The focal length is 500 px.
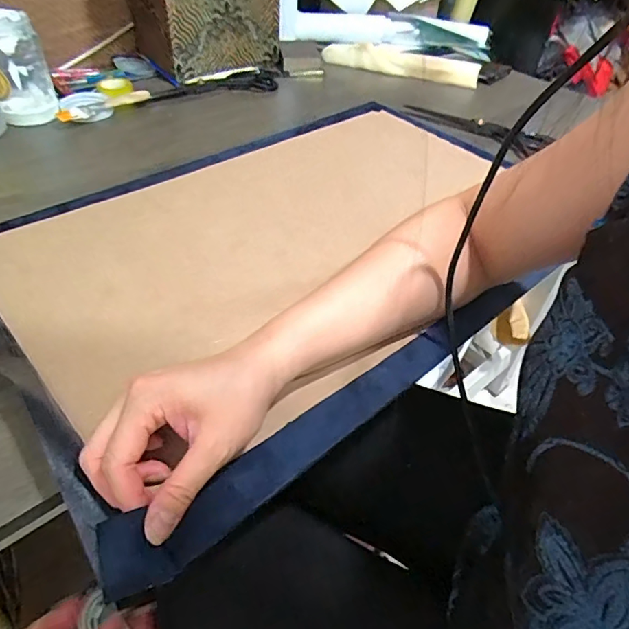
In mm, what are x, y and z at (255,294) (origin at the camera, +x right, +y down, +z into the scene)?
(-54, -18, 450)

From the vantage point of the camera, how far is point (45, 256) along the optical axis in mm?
466

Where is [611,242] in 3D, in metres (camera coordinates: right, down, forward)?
(0.149, -0.036, 0.250)

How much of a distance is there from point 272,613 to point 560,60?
5.321ft

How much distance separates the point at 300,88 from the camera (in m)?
0.87

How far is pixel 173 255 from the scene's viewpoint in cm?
48.7

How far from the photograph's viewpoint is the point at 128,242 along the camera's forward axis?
0.50 meters

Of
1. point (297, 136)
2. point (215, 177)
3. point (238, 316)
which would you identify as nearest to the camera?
point (238, 316)

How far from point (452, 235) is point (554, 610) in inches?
10.39

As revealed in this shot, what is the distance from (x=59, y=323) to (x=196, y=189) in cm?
23.6

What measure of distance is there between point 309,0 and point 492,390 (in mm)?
1025

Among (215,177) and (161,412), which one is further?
(215,177)

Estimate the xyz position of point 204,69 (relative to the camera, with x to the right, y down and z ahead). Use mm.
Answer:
(-184, -413, 837)

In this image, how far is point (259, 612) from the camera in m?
0.40

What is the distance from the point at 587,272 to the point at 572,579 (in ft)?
0.48

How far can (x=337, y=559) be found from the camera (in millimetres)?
426

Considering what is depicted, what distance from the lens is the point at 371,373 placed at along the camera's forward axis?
1.279 ft

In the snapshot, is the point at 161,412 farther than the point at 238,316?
No

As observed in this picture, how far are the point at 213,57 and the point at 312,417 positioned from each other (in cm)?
71.6

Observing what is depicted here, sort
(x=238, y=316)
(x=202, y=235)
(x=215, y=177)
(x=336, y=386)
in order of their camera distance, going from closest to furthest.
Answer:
(x=336, y=386) < (x=238, y=316) < (x=202, y=235) < (x=215, y=177)

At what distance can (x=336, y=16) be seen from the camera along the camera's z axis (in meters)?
1.03

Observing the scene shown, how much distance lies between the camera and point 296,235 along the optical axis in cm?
52.6

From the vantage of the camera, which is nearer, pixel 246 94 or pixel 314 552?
pixel 314 552
